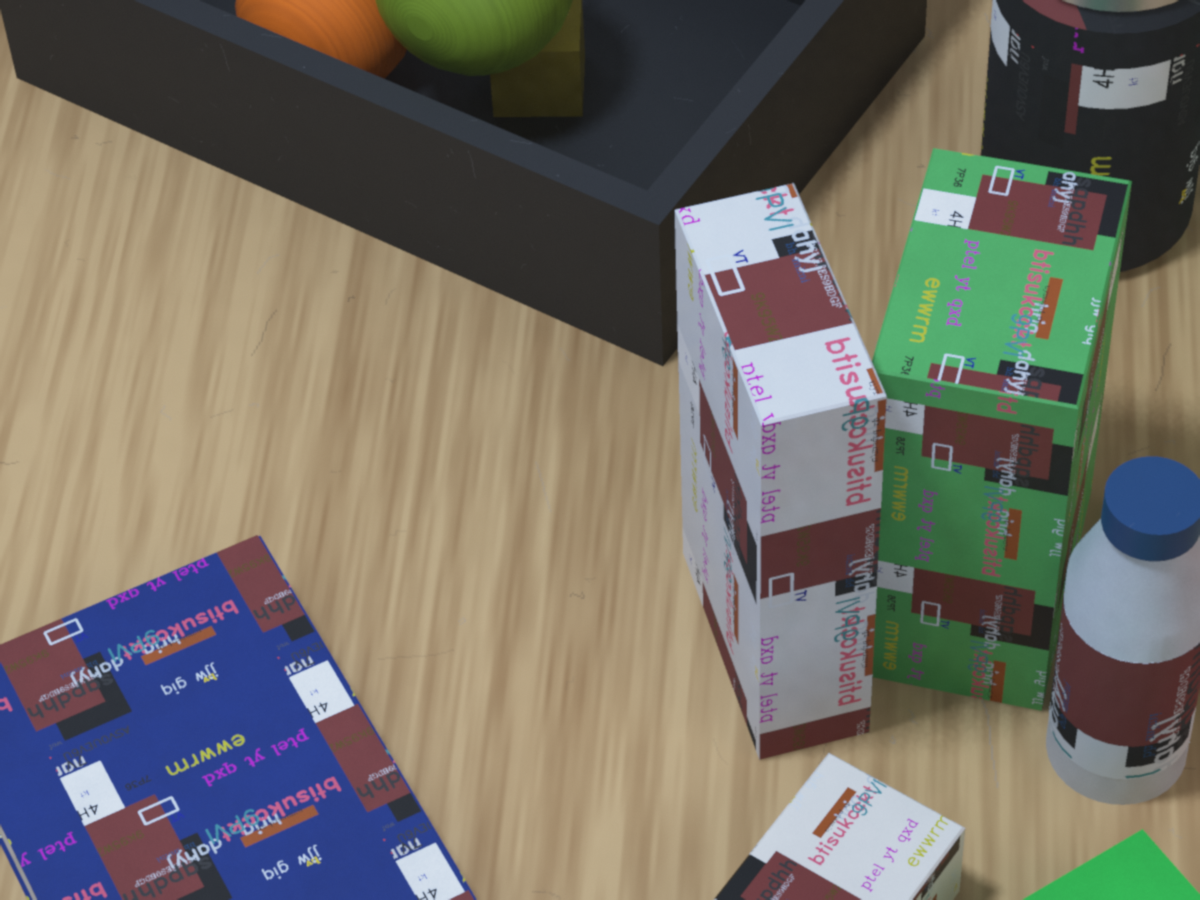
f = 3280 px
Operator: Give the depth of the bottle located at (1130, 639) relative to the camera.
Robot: Around 39.2 inches
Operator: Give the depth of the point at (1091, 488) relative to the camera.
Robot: Around 45.1 inches
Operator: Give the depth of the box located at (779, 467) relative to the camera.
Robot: Around 38.0 inches
